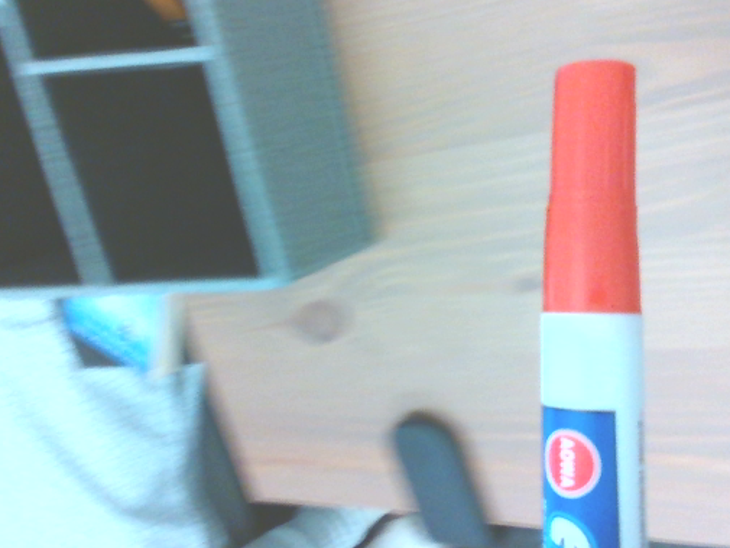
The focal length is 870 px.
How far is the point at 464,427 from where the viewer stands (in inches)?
15.03

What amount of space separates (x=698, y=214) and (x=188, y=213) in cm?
20.6

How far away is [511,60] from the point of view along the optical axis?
0.31 metres

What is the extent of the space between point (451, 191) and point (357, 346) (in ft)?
0.30

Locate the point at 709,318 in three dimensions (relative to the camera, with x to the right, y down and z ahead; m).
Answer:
(0.122, 0.016, 0.311)

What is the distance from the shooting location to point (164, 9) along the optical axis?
0.36 meters

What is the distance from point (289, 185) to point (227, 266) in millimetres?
42

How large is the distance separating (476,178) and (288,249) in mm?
78

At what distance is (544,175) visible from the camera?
1.065 ft

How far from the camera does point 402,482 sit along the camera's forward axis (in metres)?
0.40

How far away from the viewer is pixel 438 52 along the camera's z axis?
328mm

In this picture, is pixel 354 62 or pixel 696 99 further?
pixel 354 62

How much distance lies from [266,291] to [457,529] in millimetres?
139

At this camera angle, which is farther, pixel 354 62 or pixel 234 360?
pixel 234 360

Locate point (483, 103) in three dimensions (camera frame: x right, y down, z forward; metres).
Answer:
(0.044, -0.064, 0.326)

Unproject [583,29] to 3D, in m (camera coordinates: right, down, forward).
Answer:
(0.075, -0.084, 0.298)

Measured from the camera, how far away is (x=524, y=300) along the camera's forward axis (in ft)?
1.14

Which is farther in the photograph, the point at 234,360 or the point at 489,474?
the point at 234,360

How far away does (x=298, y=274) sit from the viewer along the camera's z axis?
1.073ft

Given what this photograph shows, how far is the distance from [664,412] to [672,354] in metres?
0.03

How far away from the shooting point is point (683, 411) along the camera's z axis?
0.33m

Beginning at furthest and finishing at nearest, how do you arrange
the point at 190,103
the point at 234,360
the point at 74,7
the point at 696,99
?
the point at 234,360 → the point at 190,103 → the point at 74,7 → the point at 696,99

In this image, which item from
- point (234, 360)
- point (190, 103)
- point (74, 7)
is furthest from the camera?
point (234, 360)
